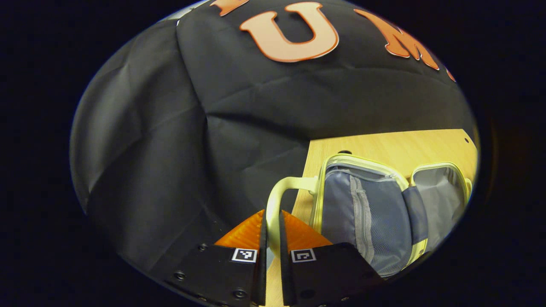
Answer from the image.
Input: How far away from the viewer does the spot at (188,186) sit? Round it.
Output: The depth is 16 inches.
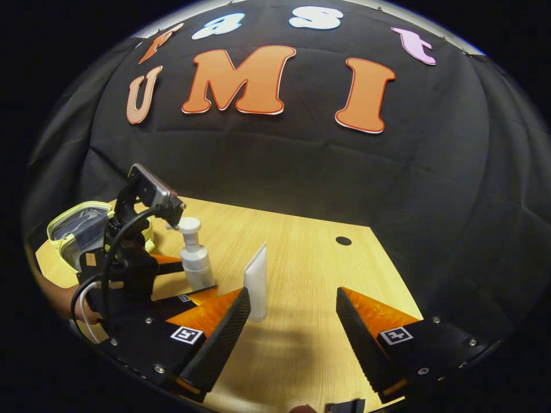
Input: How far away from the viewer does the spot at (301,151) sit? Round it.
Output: The depth is 21 inches.
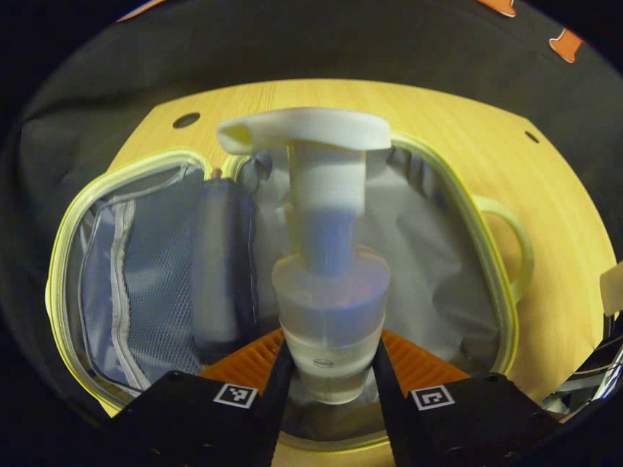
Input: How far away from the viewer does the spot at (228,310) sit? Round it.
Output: The depth is 6 inches.
